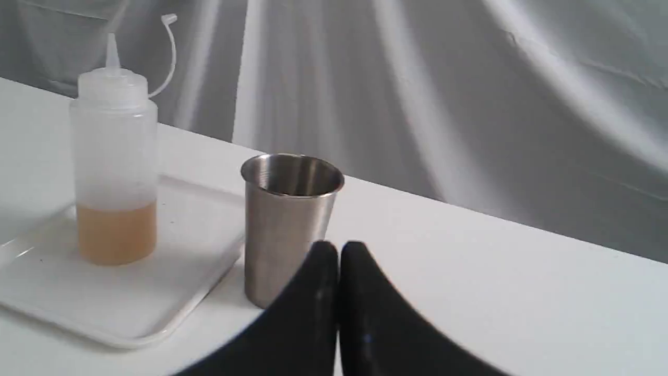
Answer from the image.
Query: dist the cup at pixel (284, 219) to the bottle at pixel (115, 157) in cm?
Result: Close to 14.2 cm.
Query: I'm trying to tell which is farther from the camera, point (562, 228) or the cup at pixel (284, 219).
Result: Looks like point (562, 228).
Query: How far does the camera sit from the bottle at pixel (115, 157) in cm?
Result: 36.2 cm from the camera.
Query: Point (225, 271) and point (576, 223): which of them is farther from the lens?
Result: Point (576, 223) lies farther out.
